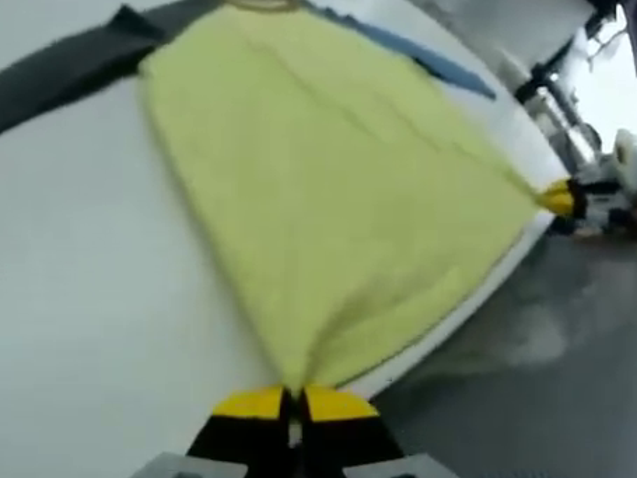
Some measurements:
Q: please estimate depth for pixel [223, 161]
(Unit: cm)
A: 15.8
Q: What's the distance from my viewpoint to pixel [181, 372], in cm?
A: 11.0
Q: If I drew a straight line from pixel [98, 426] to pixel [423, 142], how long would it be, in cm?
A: 31.5
